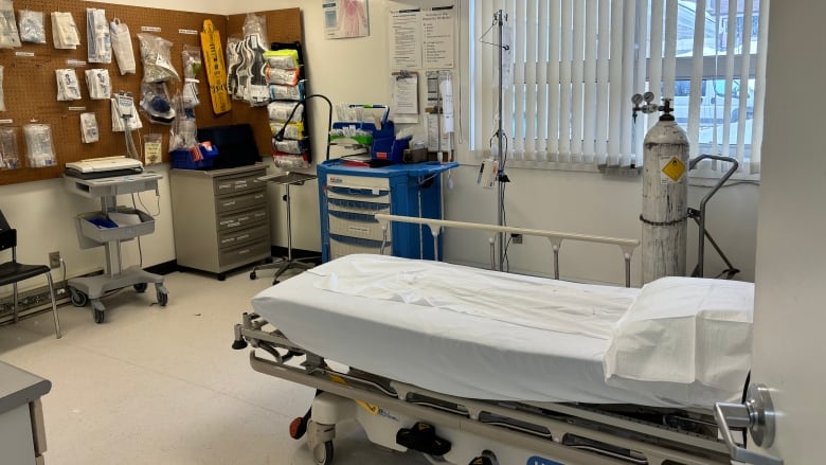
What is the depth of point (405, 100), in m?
4.922
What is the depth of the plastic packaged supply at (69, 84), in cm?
461.7
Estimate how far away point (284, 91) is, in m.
5.395
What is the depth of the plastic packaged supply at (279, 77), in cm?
535.2
